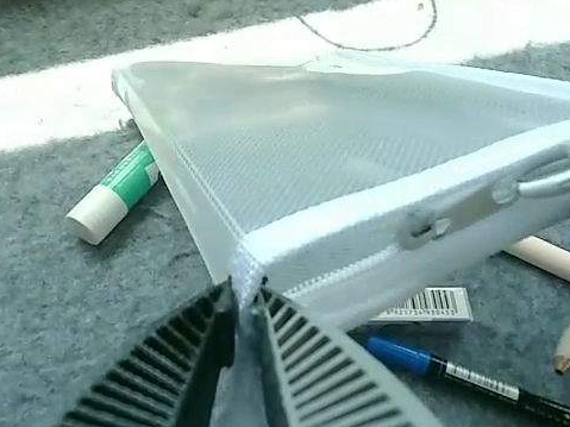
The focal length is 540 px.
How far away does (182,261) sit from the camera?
251 mm

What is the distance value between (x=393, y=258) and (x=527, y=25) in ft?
0.92

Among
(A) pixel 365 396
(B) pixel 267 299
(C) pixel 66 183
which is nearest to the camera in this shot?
(A) pixel 365 396

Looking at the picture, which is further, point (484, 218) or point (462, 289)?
point (462, 289)

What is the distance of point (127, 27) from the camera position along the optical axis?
339mm

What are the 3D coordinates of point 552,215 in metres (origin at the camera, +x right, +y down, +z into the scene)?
(0.076, 0.001, 0.159)

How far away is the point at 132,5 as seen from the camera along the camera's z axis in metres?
0.35

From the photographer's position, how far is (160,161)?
0.27 metres

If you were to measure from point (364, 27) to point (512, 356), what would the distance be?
21.5 centimetres

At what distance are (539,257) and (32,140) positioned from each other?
26.2 cm

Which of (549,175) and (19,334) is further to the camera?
(19,334)

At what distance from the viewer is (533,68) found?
13.08 inches

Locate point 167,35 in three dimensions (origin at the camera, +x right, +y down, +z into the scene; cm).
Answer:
(-7.5, -11.3, 33.7)

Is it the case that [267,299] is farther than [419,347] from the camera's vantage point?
No

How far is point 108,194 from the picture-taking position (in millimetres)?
262

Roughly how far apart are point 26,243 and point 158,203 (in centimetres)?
6.5

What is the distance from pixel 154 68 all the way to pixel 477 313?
0.22m

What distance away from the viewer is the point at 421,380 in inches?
8.94

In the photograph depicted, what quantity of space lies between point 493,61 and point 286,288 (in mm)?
261

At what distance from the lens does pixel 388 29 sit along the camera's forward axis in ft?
1.14

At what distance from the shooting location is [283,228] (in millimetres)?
138

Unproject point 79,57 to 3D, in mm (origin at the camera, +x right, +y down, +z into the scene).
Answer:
(-126, -96, 324)

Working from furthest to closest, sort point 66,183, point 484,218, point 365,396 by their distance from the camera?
point 66,183 → point 484,218 → point 365,396
